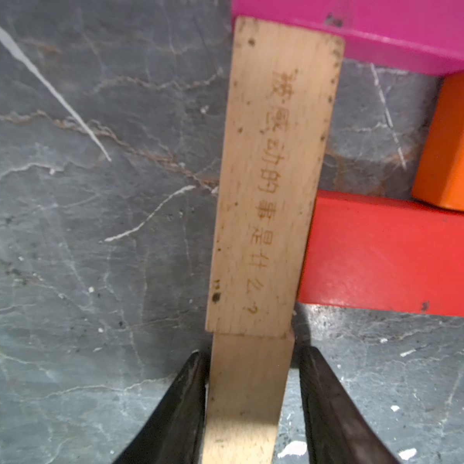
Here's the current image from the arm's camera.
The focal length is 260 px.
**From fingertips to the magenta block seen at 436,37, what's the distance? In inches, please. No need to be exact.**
Around 4 in to the magenta block seen at 436,37.

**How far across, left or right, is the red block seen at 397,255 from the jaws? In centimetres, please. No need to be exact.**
Best guess: 4 cm to the right.

